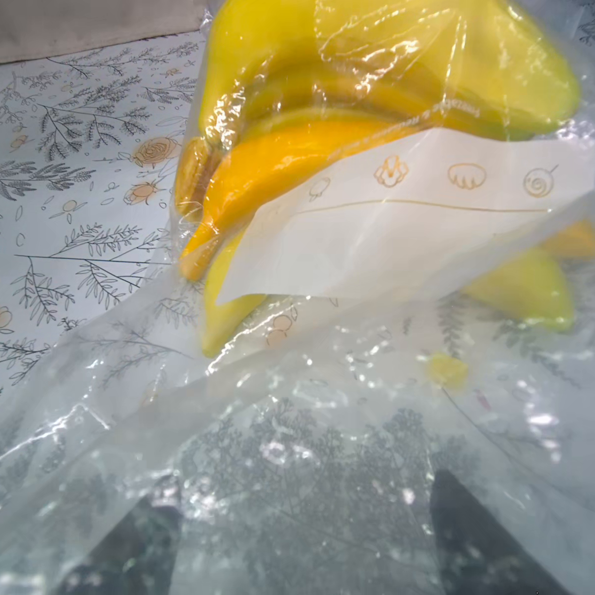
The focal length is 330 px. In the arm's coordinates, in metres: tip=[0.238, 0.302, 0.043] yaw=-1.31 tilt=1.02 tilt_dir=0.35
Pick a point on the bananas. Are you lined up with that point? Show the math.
Bananas: at (336, 128)
Spot straight below the gripper: (315, 497)
Gap right in the image ≈ 0.016 m
Gap up in the image ≈ 0.141 m
Image right, in the arm's axes = (cos(yaw), sin(yaw)) = (cos(-1.31), sin(-1.31)) = (0.258, -0.966)
Image up, in the arm's axes = (-sin(yaw), cos(yaw)) = (0.966, 0.258)
Move = gap right × image right + gap up × image up = 0.016 × (0.258, -0.966) + 0.141 × (0.966, 0.258) = (0.140, 0.021) m
Target = tip + move = (0.238, 0.302) + (0.140, 0.021) = (0.378, 0.323) m
Distance to move = √(0.140² + 0.021²) = 0.142 m
Lined up (within 0.02 m)? 0.142 ≥ 0.02, so no
